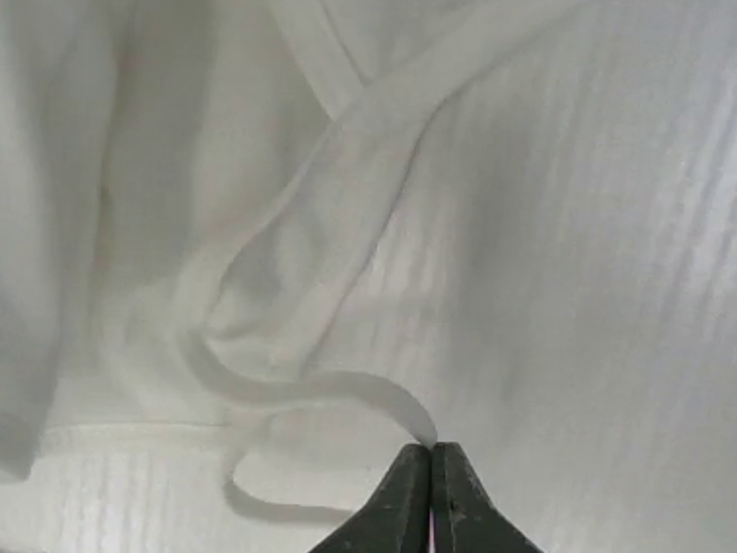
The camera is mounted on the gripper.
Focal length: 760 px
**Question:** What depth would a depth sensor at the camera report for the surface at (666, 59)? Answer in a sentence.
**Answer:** I'd say 14.2 cm.

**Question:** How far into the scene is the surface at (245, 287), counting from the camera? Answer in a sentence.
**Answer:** That's 17.4 cm.

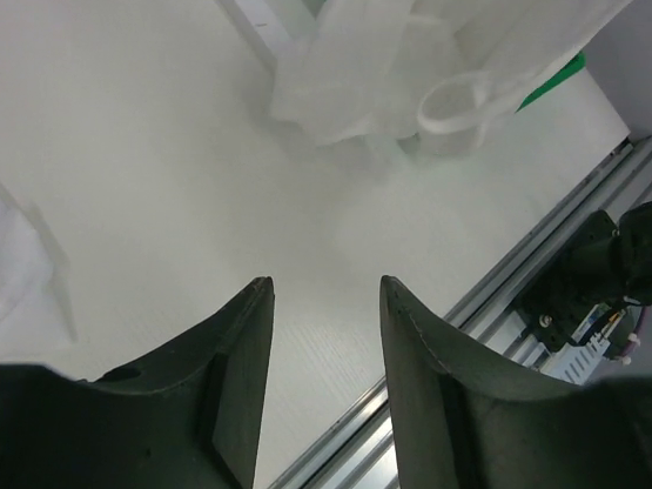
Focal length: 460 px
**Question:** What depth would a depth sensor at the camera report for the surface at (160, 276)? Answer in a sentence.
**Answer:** I'd say 35.7 cm.

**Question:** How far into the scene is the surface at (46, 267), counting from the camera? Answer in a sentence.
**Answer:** That's 30.8 cm.

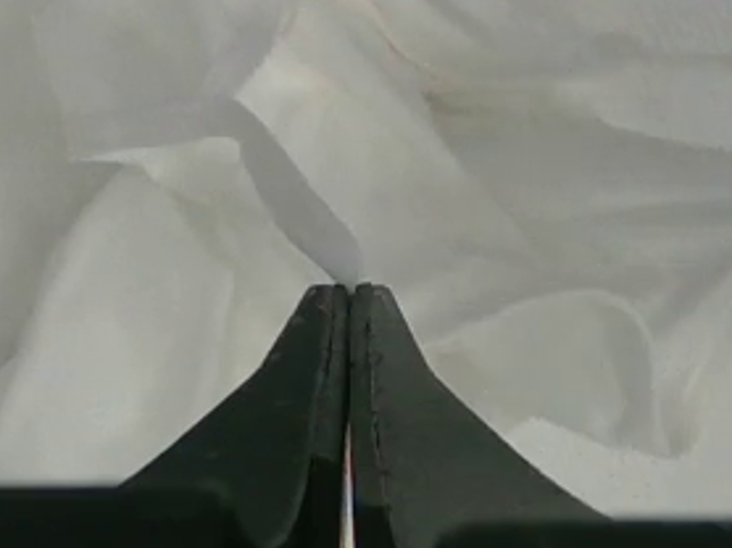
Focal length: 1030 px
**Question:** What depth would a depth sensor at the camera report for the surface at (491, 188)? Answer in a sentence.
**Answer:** I'd say 29.4 cm.

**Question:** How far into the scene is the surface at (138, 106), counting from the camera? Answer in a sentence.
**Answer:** That's 28.5 cm.

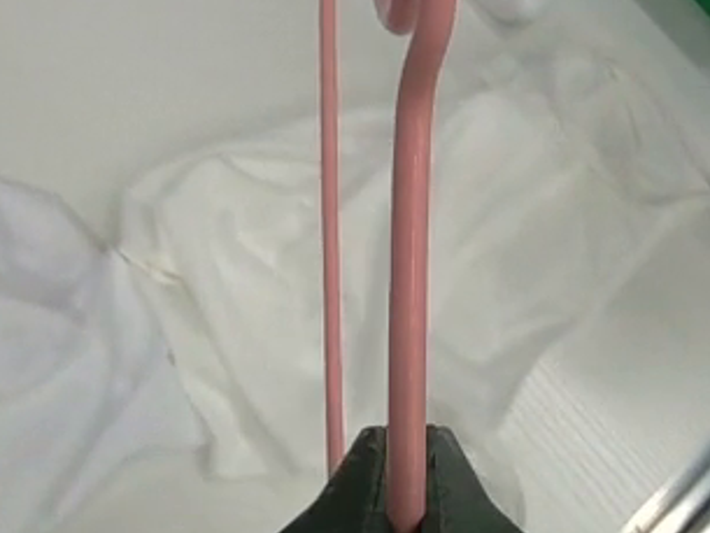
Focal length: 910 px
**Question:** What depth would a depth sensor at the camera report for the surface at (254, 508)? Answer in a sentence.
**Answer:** I'd say 42.6 cm.

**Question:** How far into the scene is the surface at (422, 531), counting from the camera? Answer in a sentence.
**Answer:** That's 9.8 cm.

